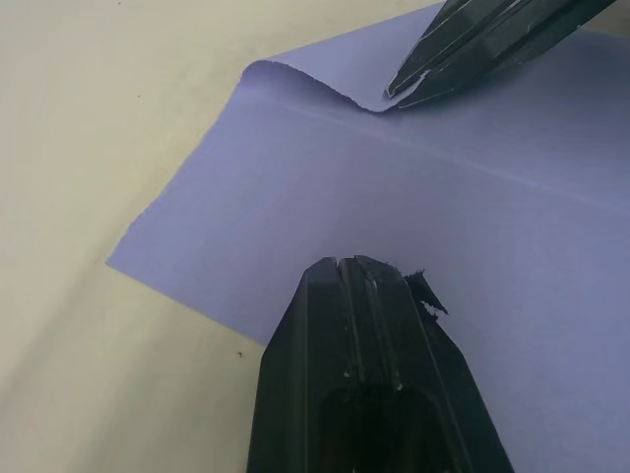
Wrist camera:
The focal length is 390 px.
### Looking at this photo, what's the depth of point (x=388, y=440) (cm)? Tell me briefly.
The estimated depth of point (x=388, y=440) from the camera is 5.6 cm.

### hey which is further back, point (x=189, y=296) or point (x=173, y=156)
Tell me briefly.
Of point (x=189, y=296) and point (x=173, y=156), the one farther from the camera is point (x=173, y=156).

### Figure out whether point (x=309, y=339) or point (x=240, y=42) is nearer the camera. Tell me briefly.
Of point (x=240, y=42) and point (x=309, y=339), nearest the camera position is point (x=309, y=339).

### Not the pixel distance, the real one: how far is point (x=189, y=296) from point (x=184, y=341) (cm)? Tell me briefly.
Straight-line distance, point (x=189, y=296) to point (x=184, y=341): 1.1 cm.

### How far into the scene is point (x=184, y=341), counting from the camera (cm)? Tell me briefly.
The depth of point (x=184, y=341) is 9.4 cm.

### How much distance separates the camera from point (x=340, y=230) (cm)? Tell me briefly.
The camera sees point (x=340, y=230) at a depth of 10.6 cm.

